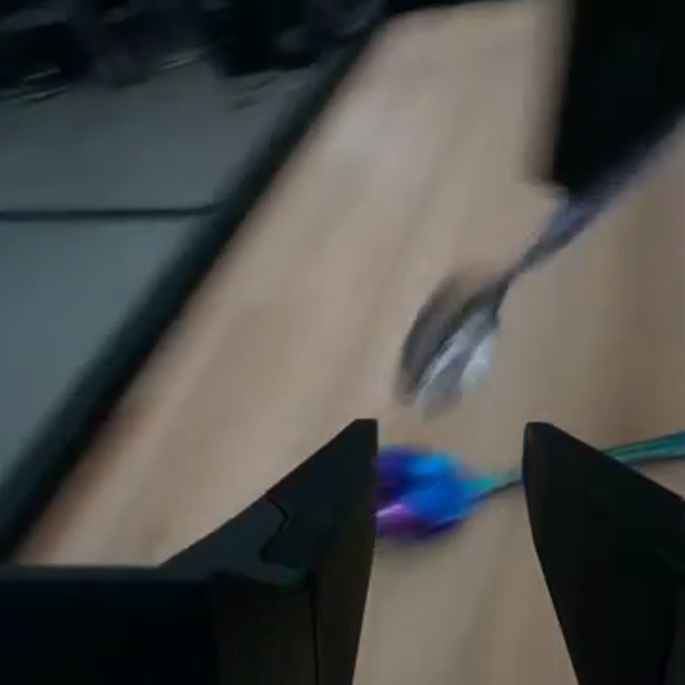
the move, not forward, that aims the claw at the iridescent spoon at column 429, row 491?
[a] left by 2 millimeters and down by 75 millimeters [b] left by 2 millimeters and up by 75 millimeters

[a]

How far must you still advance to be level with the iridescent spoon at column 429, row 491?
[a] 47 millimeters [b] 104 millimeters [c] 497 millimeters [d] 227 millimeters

[b]

